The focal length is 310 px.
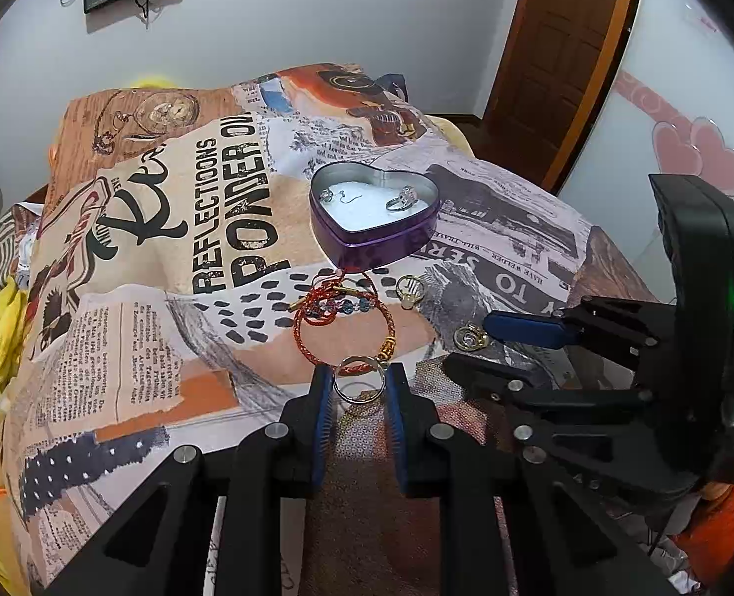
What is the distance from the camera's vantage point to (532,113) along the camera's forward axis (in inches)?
58.40

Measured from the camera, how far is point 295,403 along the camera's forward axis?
0.315ft

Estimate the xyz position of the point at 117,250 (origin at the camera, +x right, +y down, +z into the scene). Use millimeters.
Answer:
(-195, -37, 178)

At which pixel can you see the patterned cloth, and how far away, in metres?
(187, 255), 0.200 metres

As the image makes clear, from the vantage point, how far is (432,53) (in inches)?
53.16

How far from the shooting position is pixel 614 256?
25.9 centimetres

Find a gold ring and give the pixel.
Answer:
(410,288)

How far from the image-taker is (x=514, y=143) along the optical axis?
1.73 meters

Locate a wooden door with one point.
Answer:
(559, 67)

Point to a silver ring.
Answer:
(360,378)

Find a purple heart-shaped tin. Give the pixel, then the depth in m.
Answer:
(375, 235), 0.192 m

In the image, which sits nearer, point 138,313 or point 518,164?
point 138,313

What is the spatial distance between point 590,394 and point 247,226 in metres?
0.24

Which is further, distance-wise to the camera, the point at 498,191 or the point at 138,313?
the point at 498,191

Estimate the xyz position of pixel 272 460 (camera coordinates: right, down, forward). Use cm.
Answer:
(-2.4, 4.2, 6.7)

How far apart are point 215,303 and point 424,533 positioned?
0.582ft

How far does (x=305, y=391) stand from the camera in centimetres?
14.2

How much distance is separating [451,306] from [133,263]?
0.23 meters

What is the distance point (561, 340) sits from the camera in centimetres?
14.6

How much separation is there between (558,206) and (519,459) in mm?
330

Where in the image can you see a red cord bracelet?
[345, 320]

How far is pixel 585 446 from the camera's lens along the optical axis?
0.08 m

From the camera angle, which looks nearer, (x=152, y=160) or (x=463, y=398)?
(x=463, y=398)
